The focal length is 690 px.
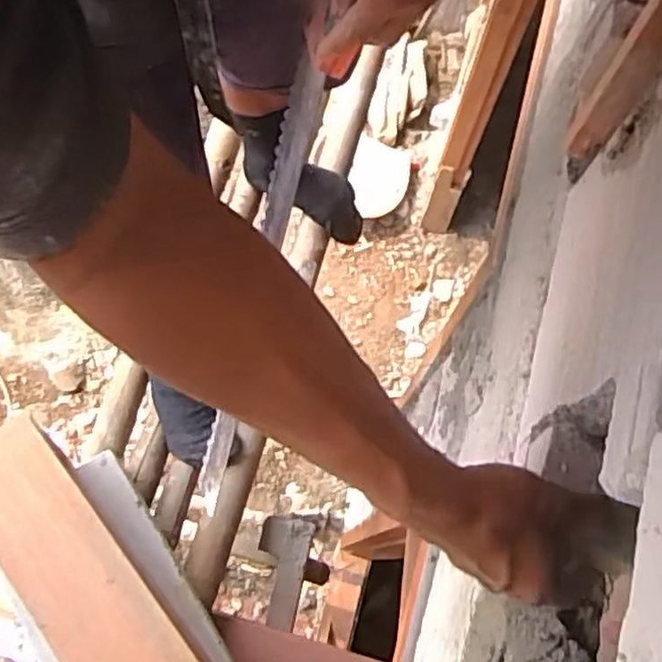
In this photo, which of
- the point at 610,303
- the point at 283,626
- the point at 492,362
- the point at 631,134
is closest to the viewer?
the point at 610,303

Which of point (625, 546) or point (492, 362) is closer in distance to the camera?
point (625, 546)

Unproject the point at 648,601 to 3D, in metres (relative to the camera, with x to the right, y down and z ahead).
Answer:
(0.112, 0.096, 0.245)

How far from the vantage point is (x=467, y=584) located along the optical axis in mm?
499

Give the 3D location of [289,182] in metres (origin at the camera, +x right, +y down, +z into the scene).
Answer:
(-0.034, -0.116, 0.558)

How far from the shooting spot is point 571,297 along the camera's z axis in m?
0.46

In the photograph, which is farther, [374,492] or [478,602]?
[478,602]

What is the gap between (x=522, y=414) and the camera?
1.615ft

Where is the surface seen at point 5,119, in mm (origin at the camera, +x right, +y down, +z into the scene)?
(-95, -61, 201)

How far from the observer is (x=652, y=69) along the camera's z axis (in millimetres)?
425

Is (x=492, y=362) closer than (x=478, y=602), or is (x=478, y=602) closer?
(x=478, y=602)

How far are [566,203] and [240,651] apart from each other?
72.0cm

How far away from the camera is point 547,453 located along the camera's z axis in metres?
0.41

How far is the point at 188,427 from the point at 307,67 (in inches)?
22.11

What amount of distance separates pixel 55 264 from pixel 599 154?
0.38 metres

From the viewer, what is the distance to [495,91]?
89.04 inches

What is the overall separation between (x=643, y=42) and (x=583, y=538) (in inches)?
10.96

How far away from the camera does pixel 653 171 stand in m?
0.38

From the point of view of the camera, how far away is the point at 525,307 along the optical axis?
1.867 feet

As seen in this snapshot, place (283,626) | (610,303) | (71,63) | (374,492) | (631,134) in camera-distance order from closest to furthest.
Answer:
1. (71,63)
2. (374,492)
3. (610,303)
4. (631,134)
5. (283,626)

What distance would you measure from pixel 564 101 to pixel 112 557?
621 mm

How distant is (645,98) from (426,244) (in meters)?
2.54

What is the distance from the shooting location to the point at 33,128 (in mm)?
208
